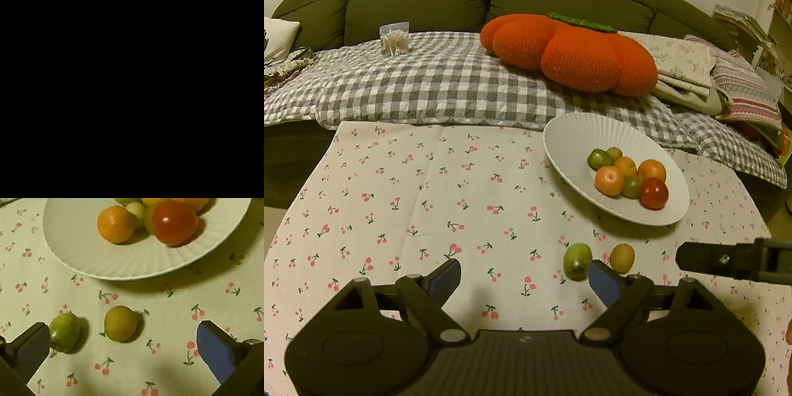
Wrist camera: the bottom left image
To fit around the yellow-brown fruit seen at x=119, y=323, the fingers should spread 0.027 metres.
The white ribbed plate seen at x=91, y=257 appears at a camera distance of 0.272 metres.
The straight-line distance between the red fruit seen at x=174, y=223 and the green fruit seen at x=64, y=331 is 0.127 metres.
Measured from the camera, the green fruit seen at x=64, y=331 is 0.249 metres away.
